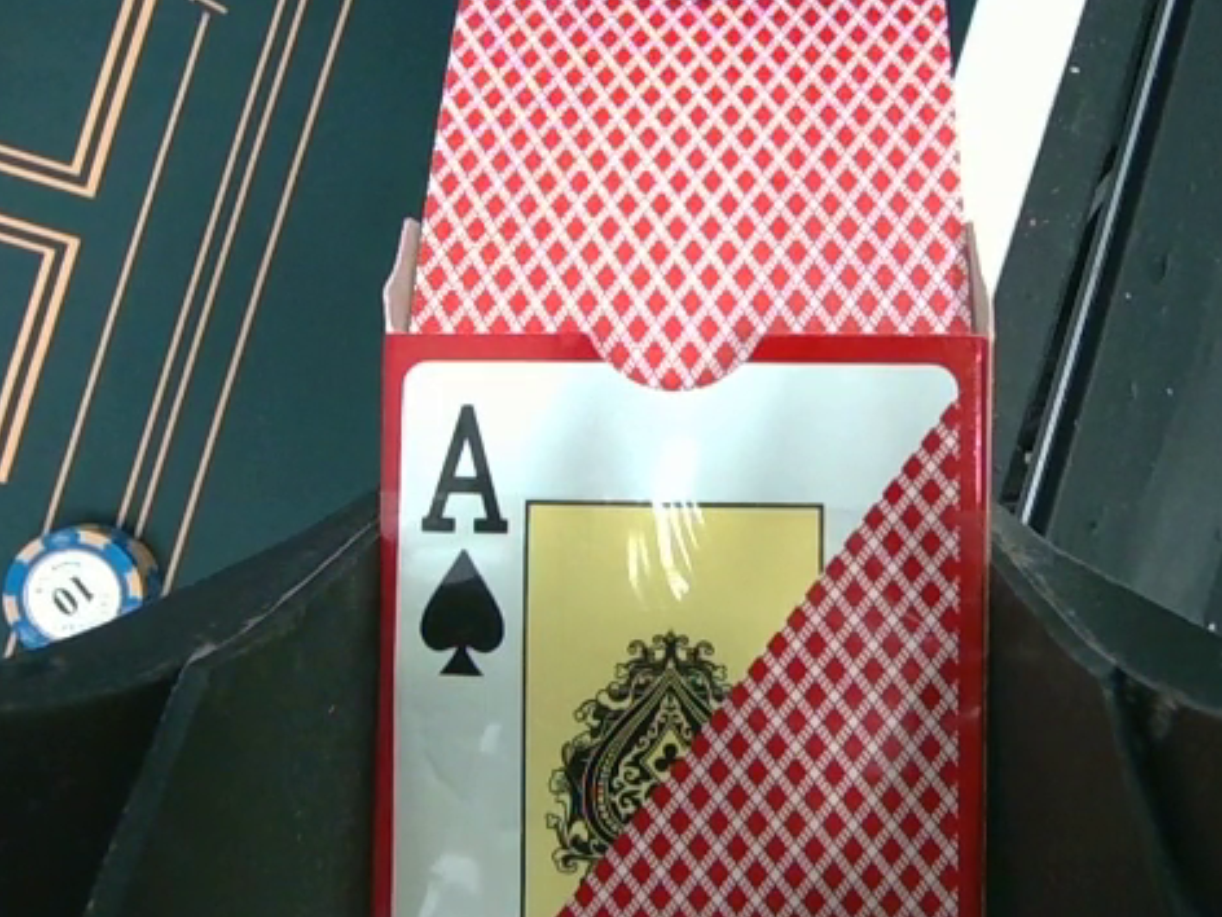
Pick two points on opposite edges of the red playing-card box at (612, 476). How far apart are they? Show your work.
Physical size ≈ 6.3 cm
Edge pixels: (383, 473), (984, 481)
Size in the image = √((984 - 383)² + (481 - 473)²) = 601 px
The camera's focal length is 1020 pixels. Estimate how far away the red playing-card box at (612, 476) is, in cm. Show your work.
Distance from the camera = focal length × physical size / size in the image = 1020 × 6.3 / 601 = 10.7 cm
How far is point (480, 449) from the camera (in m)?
0.11
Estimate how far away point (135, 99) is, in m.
0.31
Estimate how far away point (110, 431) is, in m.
0.31
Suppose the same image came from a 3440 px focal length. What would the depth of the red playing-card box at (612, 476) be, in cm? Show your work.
Distance from the camera = focal length × physical size / size in the image = 3440 × 6.3 / 601 = 36.1 cm
